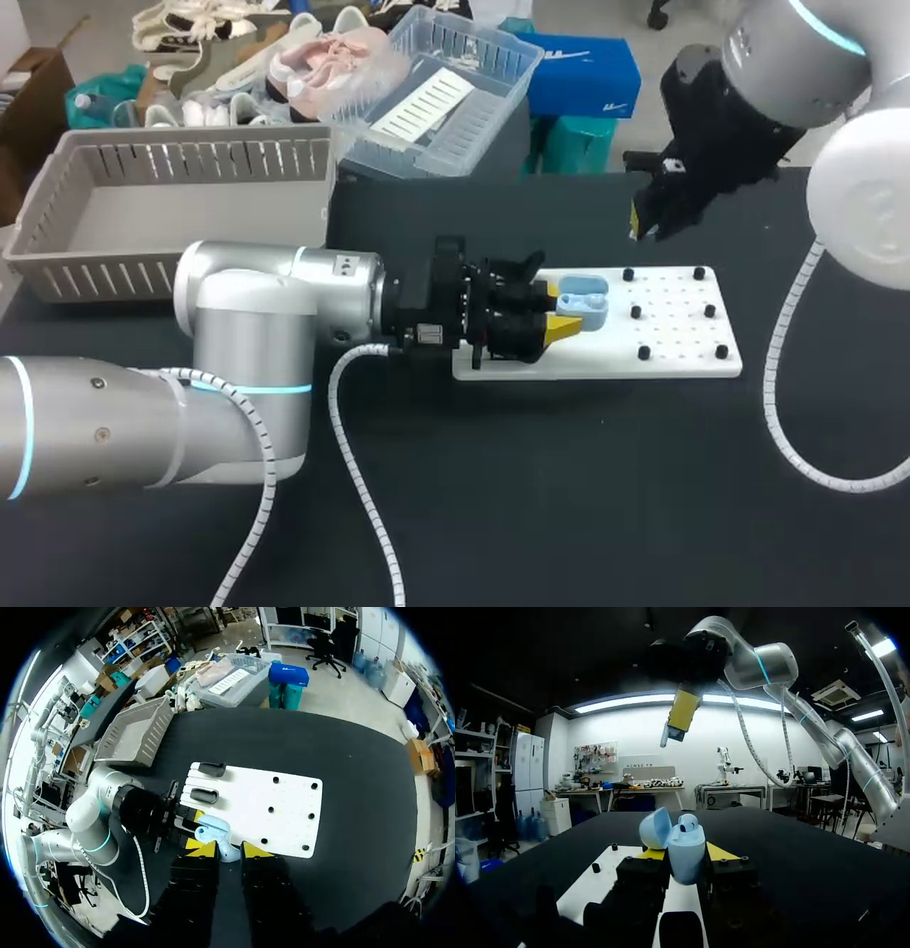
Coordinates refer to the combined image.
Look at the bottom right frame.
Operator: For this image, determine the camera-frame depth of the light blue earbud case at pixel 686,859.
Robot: That's 82 mm.
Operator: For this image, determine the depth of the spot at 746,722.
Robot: That's 3202 mm.
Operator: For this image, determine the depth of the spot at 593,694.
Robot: That's 2701 mm.
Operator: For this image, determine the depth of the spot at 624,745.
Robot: That's 3102 mm.
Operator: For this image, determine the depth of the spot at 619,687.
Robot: That's 2732 mm.
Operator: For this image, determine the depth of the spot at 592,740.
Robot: That's 3101 mm.
